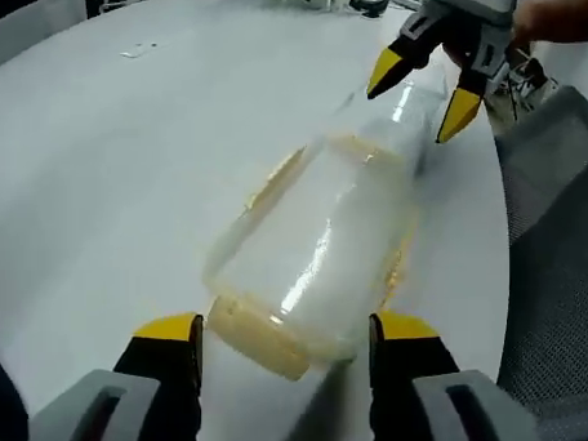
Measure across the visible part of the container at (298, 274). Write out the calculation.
Physical span ≈ 11.6 cm
Opposite edges: (264, 186), (404, 256)
Apparent span = √((404 − 264)² + (256 − 186)²) = 157 px
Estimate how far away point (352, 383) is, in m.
0.123
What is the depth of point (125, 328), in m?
0.121
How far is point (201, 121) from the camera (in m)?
0.255
